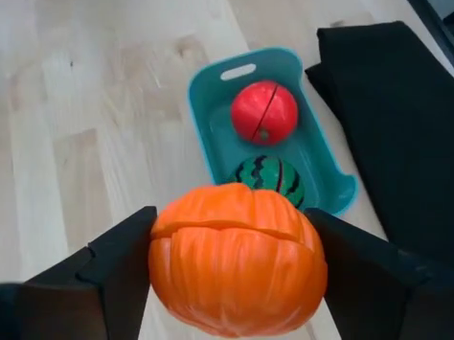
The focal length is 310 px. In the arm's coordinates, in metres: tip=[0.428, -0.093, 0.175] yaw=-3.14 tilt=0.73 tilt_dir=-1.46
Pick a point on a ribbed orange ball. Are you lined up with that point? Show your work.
Ribbed orange ball: pixel (236, 259)
Spot straight below the gripper: (236, 224)
Gap right in the picture ≈ 0.001 m
Gap up in the picture ≈ -0.015 m
Picture right, in the arm's axes = (cos(yaw), sin(yaw)) = (cos(-3.14), sin(-3.14)) = (-1.000, -0.002)
Picture up, in the arm's axes = (-sin(yaw), cos(yaw)) = (0.002, -1.000)
Move = gap right × picture right + gap up × picture up = 0.001 × (-1.000, -0.002) + (-0.015) × (0.002, -1.000) = (-0.001, 0.015) m
Goal = tip + move = (0.428, -0.093) + (-0.001, 0.015) = (0.427, -0.078) m
Distance to move = √((-0.001)² + 0.015²) = 0.015 m
Lined up (within 0.02 m)? 0.015 < 0.02, so yes
